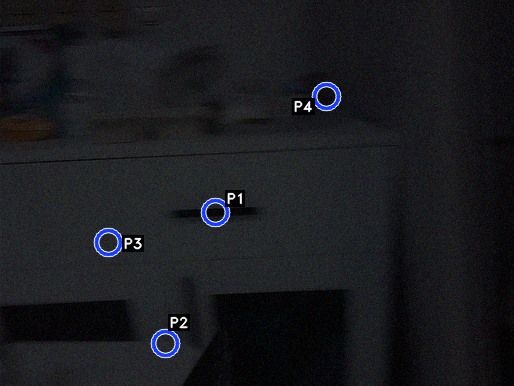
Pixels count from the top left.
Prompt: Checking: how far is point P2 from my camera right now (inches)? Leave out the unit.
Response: 24.5

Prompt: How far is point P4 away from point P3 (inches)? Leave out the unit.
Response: 24.7

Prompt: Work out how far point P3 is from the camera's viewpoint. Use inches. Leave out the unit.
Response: 25.3

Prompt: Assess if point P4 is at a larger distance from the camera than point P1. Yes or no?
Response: yes

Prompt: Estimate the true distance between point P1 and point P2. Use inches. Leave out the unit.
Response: 9.4

